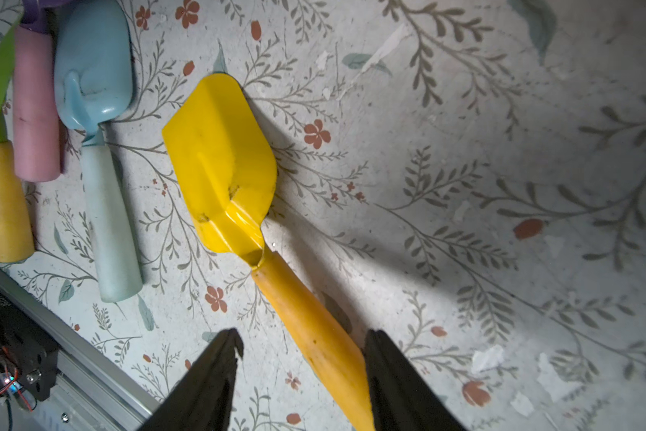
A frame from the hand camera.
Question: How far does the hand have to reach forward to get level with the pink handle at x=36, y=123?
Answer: 12.3cm

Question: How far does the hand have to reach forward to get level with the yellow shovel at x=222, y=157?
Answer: 5.9cm

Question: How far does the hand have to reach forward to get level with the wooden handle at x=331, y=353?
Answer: 1.6cm

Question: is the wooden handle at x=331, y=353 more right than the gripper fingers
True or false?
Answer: true

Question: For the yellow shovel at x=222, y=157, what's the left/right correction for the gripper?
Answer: left 4.1cm

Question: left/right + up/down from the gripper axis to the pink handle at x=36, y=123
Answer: left 19.5cm, up 4.9cm

